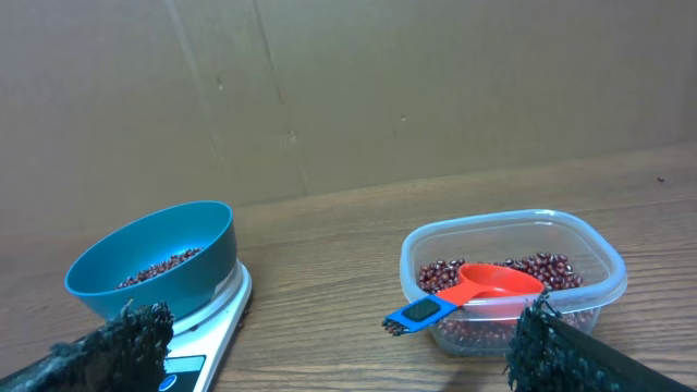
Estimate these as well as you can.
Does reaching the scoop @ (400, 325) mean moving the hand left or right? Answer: Right
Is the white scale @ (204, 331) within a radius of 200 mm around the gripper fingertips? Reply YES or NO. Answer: NO
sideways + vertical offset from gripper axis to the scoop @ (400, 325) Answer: Right 32 mm and down 87 mm
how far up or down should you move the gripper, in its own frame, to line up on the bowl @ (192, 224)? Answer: Down 150 mm
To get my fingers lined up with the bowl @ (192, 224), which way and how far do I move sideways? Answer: Left 197 mm
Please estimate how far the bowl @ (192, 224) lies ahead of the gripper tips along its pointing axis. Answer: 318 mm
